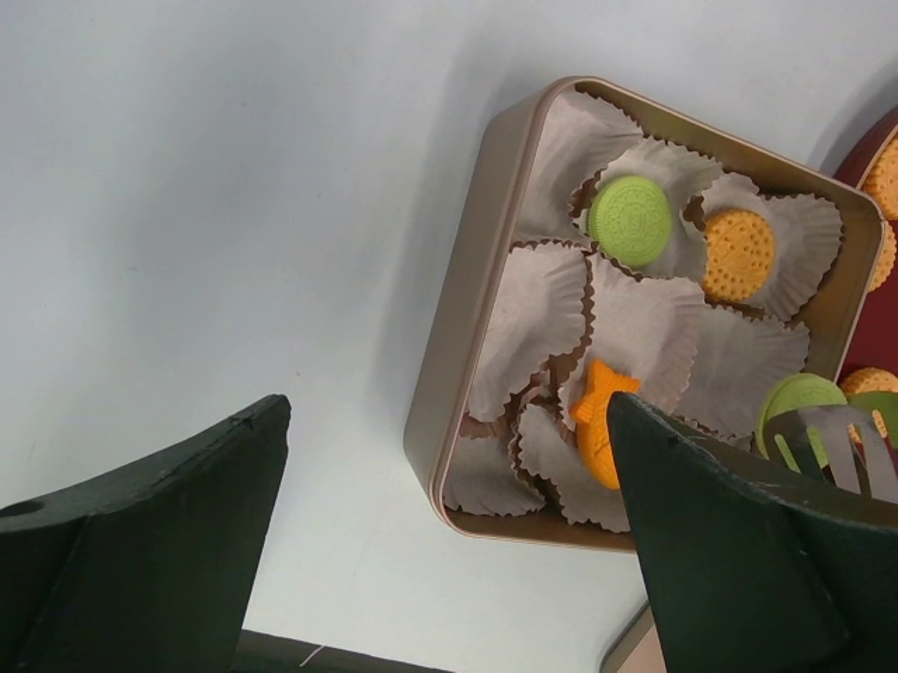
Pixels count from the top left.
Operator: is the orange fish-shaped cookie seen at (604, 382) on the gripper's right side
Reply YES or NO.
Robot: YES.
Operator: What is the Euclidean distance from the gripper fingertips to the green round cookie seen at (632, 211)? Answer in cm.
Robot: About 16.4 cm.
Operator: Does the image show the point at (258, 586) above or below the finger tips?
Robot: Below.
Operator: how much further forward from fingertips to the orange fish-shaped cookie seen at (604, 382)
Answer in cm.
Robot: About 7.4 cm.
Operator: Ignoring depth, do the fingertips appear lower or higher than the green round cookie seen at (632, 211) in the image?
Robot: Lower.
